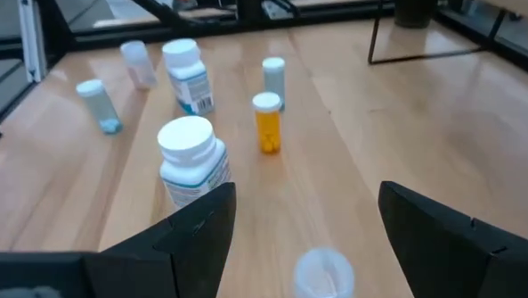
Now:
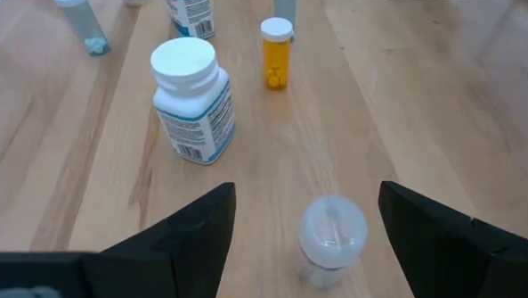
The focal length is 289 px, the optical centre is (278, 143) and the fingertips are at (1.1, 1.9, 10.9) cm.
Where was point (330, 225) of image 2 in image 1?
[326, 277]
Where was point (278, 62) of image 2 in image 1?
[270, 129]
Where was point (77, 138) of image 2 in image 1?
[89, 210]
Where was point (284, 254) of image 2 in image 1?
out of view
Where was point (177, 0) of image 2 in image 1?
[181, 83]
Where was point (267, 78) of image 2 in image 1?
[261, 144]
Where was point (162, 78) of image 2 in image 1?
[167, 152]
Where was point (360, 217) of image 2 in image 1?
[348, 266]
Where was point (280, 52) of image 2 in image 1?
[271, 121]
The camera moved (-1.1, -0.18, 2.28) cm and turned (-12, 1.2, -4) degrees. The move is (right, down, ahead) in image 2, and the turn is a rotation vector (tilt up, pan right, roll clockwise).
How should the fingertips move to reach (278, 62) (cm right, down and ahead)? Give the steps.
Match in image 1: (270, 129)
Lens distortion: small
Without the rotation = (270, 129) rotated by (12, -1.2, 4) degrees = (267, 66)
Disparity in x = 267 − 278 = -11 px
Pixels from centre = 267 − 278 = -11 px
Depth = (focal length × move right − pixels from centre × move ahead) ÷ disparity = (289 × (-1.1) − (-11) × 2.28) ÷ (-11) = (-317.9 − (-25.08)) ÷ (-11) = -292.82 ÷ (-11) = 26.6 cm
Right of the camera = (x − centre x) × depth ÷ focal length = (278 − 278) × 26.6 ÷ 289 = 0.0 cm
Down from the camera = (y − centre y) × depth ÷ focal length = (62 − 143) × 26.6 ÷ 289 = -7.5 cm
Offset = (right, down, depth) − fingertips = (0.0, -7.5, 26.6) − (1.1, 1.9, 10.9) = (-1.1, -9.4, 15.7) cm
Between the fingers? no
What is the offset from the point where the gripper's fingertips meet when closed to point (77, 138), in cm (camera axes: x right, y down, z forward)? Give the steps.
Match in image 1: (89, 210)
Lens distortion: small
Without the rotation = (89, 210) rotated by (12, -1.2, 4) degrees = (82, 136)
Disparity in x = 82 − 77 = 5 px, too small to triangulate
Estimated depth ≈ 24.0 cm
Right of the camera ≈ -16.9 cm
Down from the camera ≈ -0.4 cm
Offset = (right, down, depth) − fingertips = (-16.9, -0.4, 24.0) − (1.1, 1.9, 10.9) = (-18.0, -2.3, 13.1) cm
Between the fingers? no
